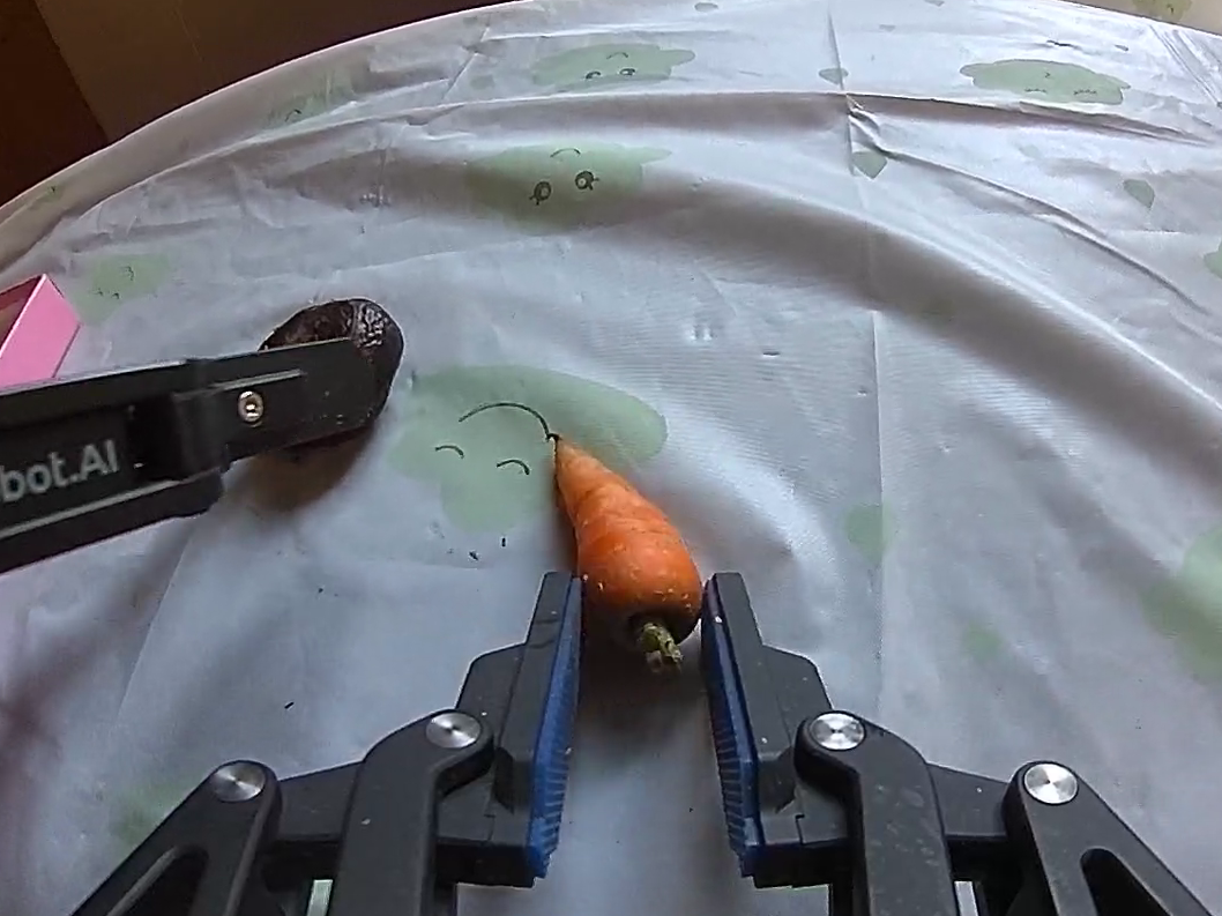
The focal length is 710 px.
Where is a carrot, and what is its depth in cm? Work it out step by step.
Pixel: (640, 573)
Edge pixels: (576, 562), (681, 538)
Size in the image = √((681 - 576)² + (562 - 538)²) = 108 px
Actual size ≈ 1.9 cm
Depth = focal length × actual size / size in the image = 710 × 1.9 / 108 = 12.5 cm
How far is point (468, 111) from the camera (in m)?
0.264
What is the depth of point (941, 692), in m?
0.110
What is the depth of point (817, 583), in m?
0.128
